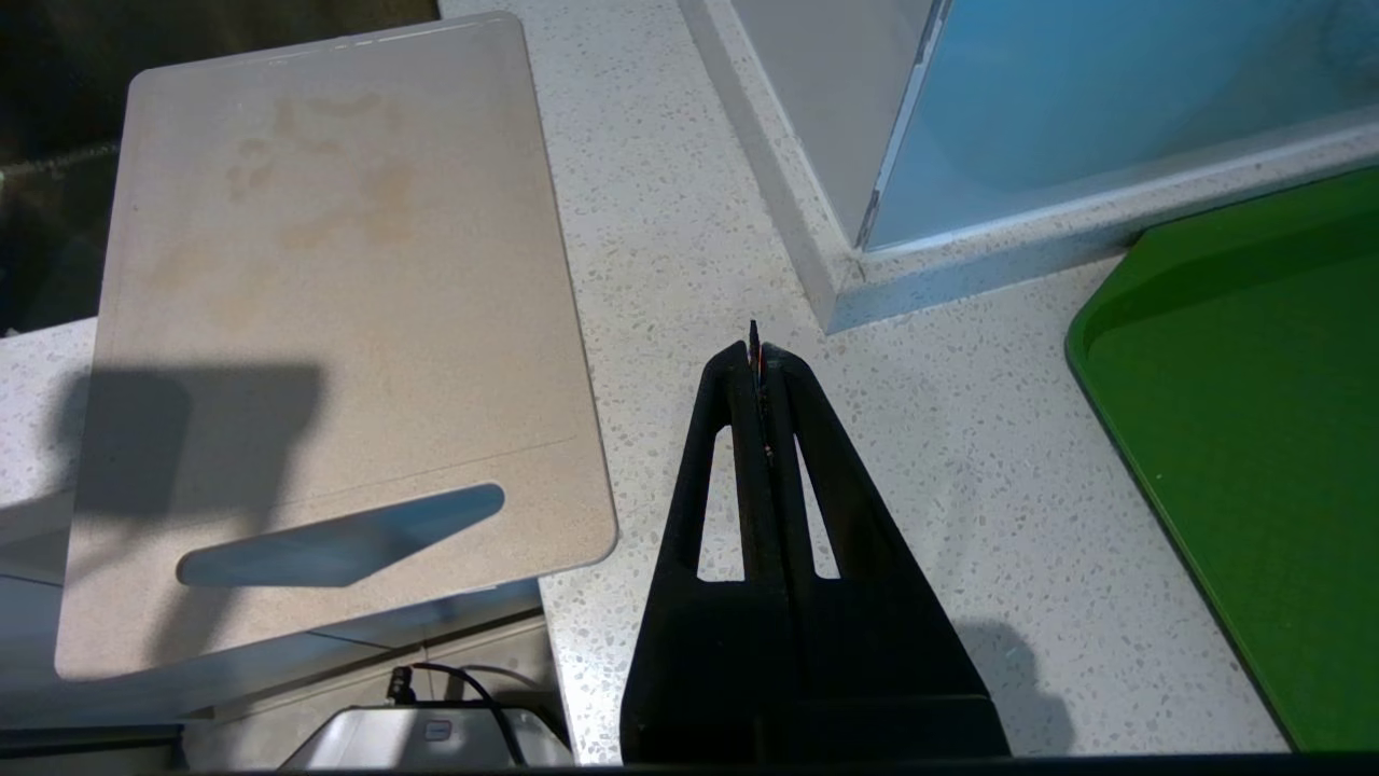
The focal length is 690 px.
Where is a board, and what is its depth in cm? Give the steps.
Location: (324, 324)
Opposite edges: (89, 382), (572, 292)
Apparent size = √((572 - 89)² + (382 - 292)²) = 491 px
Physical size ≈ 24.4 cm
Distance from the camera = focal length × physical size / apparent size = 690 × 24.4 / 491 = 34.3 cm
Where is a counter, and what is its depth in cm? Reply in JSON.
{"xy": [948, 475], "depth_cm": 32.9}
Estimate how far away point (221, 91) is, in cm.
43.0
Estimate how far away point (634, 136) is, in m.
0.424
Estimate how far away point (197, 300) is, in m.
0.361
